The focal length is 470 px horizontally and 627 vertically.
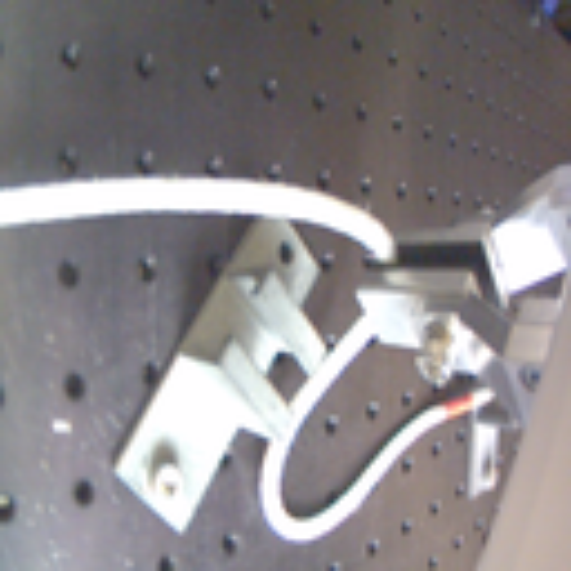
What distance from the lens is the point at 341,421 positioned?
19.3cm

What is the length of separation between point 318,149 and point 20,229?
116mm

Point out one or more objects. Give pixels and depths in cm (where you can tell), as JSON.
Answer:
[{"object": "fixture", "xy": [234, 368], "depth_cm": 12.9}, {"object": "cable", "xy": [202, 207]}]

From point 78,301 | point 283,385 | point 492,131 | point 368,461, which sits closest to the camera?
point 78,301

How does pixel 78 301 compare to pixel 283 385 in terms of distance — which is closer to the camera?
pixel 78 301

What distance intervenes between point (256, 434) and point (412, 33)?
0.173m

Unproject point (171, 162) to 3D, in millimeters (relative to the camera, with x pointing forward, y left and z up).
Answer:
(148, 36, 30)

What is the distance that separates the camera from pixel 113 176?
0.447 ft

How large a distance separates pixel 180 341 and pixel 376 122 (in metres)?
0.120

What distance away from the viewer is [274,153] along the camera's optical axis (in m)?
0.173

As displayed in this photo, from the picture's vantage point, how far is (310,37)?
0.185m

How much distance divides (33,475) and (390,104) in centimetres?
19.0

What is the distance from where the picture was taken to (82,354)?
0.426 ft

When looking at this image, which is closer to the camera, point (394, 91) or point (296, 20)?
point (296, 20)

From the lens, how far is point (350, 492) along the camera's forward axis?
191 mm

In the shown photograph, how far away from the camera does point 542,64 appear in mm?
346

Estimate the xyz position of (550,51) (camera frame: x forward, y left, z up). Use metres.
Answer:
(0.364, -0.246, 0.160)

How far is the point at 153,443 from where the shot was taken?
0.140 meters
